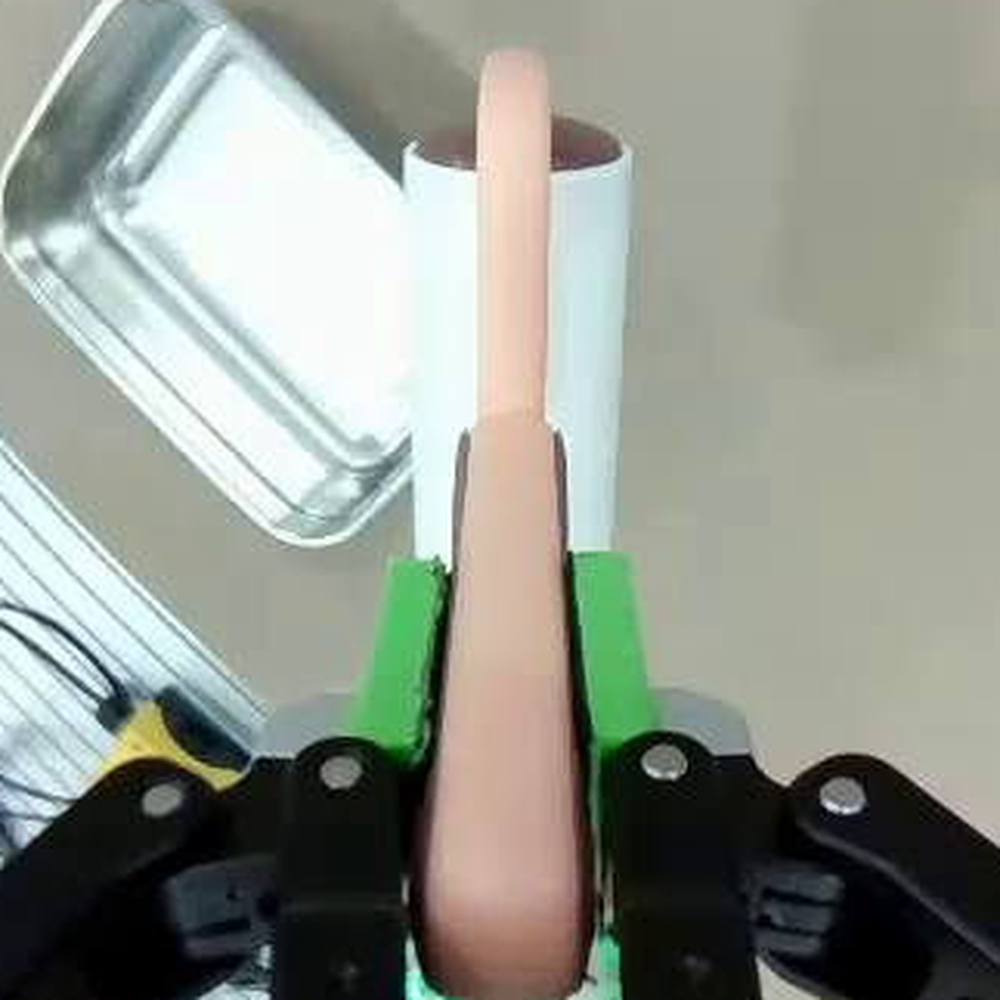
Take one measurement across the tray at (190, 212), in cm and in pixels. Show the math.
True span ≈ 12.2 cm
Edge pixels: (115, 380), (352, 144)
Apparent span = √((352 - 115)² + (380 - 144)²) = 334 px
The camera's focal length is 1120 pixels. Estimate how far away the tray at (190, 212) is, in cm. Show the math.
Depth = focal length · true span / apparent span = 1120 · 12.2 / 334 = 40.9 cm
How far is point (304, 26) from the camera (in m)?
0.392
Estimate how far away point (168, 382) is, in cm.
40.3
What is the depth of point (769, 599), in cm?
40.2
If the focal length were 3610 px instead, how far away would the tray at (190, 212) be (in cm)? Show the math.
Depth = focal length · true span / apparent span = 3610 · 12.2 / 334 = 131.9 cm
